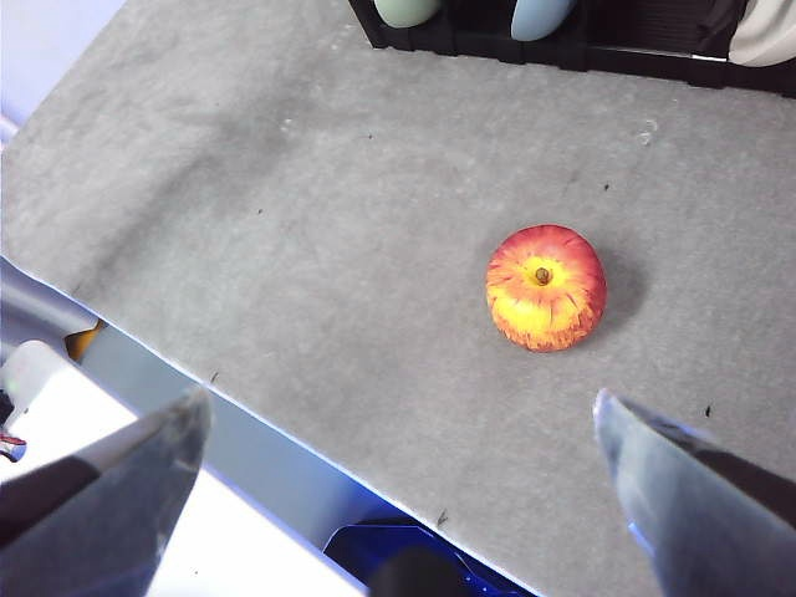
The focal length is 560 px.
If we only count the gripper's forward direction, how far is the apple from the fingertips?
The approach-axis offset between the TCP and the apple is 17.4 centimeters.

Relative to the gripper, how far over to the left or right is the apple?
In the left-right direction, the apple is displaced from the claw by 7.7 centimeters to the right.

